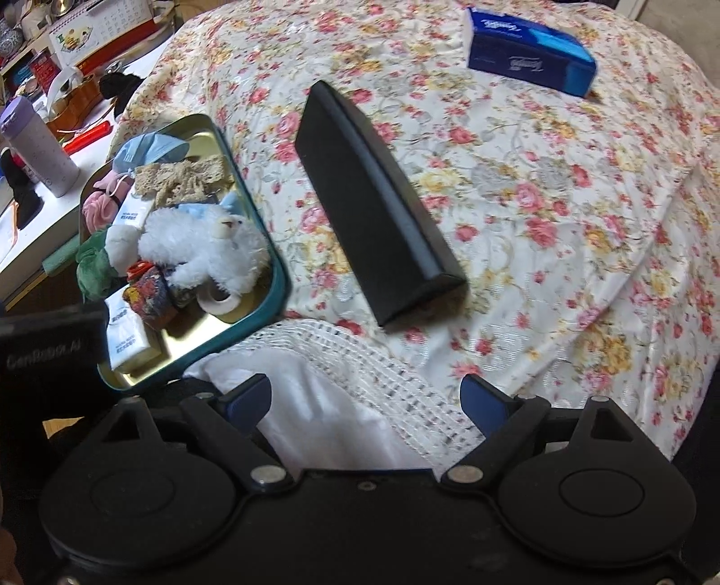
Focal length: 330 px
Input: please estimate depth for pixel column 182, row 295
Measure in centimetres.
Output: About 24.6 centimetres.
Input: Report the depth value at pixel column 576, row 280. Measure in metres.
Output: About 0.204 metres.
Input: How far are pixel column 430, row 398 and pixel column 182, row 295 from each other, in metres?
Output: About 0.207 metres.
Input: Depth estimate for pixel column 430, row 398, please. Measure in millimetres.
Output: About 197 millimetres.
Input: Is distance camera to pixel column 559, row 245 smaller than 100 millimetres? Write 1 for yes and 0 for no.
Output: 0
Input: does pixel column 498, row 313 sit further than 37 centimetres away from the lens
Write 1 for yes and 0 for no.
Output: 0
